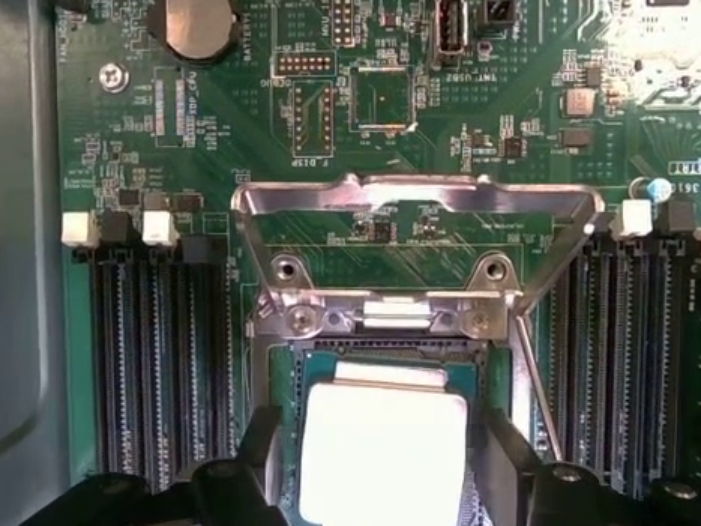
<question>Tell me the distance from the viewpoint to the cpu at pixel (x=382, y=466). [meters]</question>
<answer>0.158</answer>
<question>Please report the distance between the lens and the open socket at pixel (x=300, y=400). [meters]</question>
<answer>0.160</answer>
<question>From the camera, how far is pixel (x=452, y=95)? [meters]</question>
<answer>0.156</answer>
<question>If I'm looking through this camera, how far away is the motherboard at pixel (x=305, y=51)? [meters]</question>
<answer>0.155</answer>
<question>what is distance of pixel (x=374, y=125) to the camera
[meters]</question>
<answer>0.157</answer>
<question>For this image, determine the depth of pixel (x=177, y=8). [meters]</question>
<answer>0.150</answer>
